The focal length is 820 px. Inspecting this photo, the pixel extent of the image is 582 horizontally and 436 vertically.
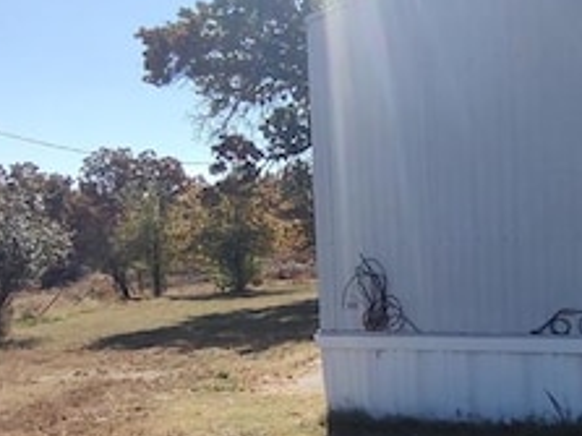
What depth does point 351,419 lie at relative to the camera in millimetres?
5938

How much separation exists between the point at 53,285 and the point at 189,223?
38.9 feet

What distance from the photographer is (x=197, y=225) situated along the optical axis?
79.2ft

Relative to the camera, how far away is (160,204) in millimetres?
26628

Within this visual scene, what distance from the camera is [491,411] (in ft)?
17.5

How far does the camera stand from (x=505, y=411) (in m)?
5.26

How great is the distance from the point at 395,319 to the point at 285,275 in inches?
1023

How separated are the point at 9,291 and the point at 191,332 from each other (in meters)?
3.73

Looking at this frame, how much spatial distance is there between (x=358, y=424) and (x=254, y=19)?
1553cm

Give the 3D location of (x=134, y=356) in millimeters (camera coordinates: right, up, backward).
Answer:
(-2017, -1900, -11838)

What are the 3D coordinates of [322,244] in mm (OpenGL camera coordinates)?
(251, -195, -6181)

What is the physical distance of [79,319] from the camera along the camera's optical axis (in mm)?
19355

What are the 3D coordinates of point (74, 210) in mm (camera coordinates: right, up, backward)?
(-9045, 191, -39798)

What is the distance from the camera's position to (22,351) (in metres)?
13.7

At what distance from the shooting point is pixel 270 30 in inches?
787

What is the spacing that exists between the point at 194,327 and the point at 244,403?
8307 millimetres

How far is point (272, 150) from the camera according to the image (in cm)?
2053
